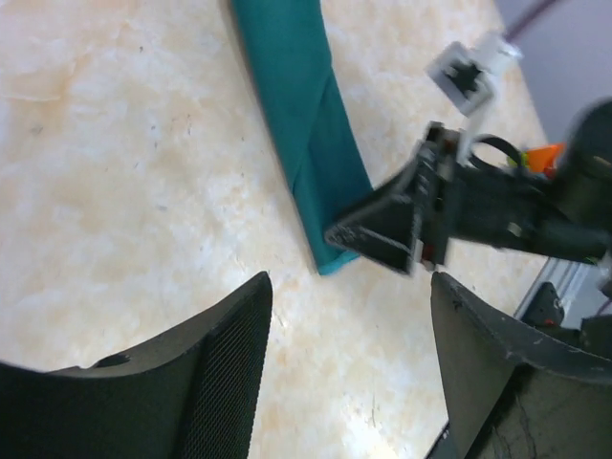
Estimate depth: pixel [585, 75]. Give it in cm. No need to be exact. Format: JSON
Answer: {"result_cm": 56}
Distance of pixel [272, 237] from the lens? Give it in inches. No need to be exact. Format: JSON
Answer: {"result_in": 14}
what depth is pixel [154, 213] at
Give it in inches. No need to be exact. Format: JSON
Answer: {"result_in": 12}
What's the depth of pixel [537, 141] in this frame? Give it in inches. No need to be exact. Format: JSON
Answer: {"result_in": 23}
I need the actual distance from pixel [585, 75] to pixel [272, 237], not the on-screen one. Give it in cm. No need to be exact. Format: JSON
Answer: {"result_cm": 54}
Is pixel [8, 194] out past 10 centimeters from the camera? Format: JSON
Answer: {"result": true}
